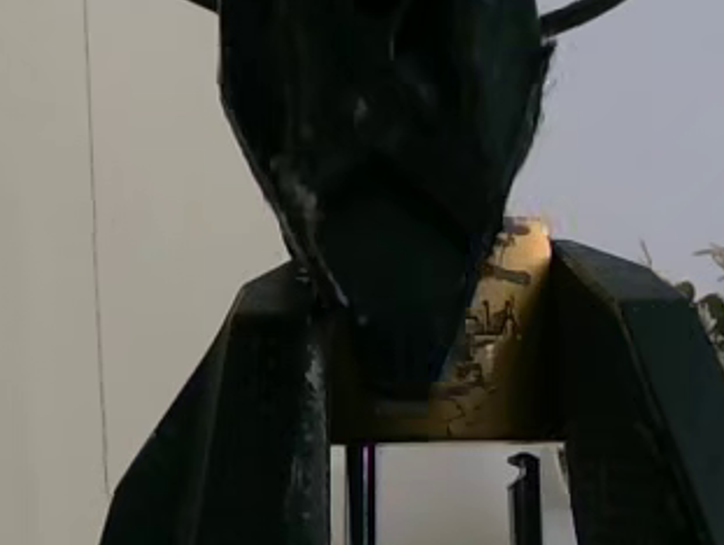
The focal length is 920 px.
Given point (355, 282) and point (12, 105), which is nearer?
point (355, 282)

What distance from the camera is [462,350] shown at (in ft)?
0.290

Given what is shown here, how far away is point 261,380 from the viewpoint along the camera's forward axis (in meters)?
0.073

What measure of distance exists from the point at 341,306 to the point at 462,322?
0.011 metres

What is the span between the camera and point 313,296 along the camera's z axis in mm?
82

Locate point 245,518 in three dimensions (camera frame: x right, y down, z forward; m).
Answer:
(-0.008, 0.017, 0.065)

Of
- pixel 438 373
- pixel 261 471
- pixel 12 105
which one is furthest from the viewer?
pixel 12 105

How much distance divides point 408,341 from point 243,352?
17 millimetres

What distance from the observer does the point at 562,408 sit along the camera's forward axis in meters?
0.090

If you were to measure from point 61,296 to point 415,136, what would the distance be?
0.916ft

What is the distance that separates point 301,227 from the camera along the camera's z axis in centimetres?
8.3

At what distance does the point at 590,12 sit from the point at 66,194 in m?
0.225

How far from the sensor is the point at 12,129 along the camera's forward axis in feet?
1.072

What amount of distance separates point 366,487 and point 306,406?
2.3cm

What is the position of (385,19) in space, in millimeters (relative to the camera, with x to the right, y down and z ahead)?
(2, -22, 77)

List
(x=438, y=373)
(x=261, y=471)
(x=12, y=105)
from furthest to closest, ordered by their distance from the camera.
(x=12, y=105), (x=438, y=373), (x=261, y=471)

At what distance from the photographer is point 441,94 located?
7.9 centimetres

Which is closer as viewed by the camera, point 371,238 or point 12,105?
point 371,238

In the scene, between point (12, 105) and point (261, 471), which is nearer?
point (261, 471)

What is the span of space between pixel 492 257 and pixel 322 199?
0.068 ft

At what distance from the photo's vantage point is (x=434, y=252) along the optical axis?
8.5cm

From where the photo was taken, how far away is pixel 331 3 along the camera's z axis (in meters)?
0.077

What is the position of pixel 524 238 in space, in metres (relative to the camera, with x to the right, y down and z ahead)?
(0.016, -0.003, 0.090)
